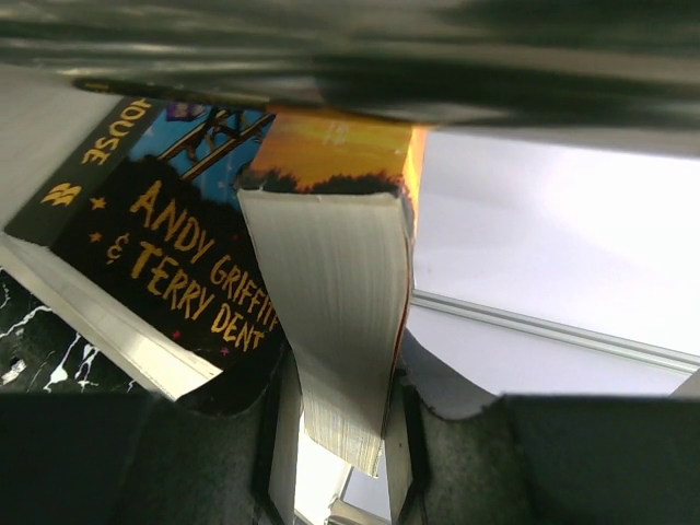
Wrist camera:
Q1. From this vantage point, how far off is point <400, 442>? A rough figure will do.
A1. Estimated at 3 inches.

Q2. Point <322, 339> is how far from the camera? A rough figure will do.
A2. I'd say 4 inches.

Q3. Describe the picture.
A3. A dark gripper holds a thick book with an orange cover, with another book with gold lettering behind it and a pale wall to the right.

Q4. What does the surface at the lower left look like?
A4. Black with white marble-like veins.

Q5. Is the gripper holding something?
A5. Yes, a book.

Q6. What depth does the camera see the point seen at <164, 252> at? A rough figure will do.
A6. Somewhere near 5 inches.

